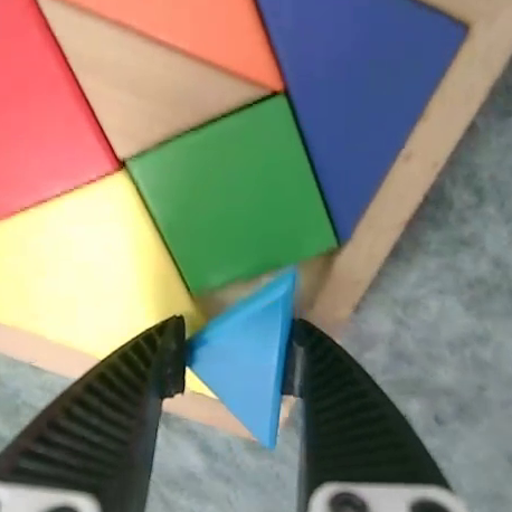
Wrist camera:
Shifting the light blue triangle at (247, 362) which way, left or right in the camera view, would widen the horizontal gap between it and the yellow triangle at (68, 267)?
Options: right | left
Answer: right
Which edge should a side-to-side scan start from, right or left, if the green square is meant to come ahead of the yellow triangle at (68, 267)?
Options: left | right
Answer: right
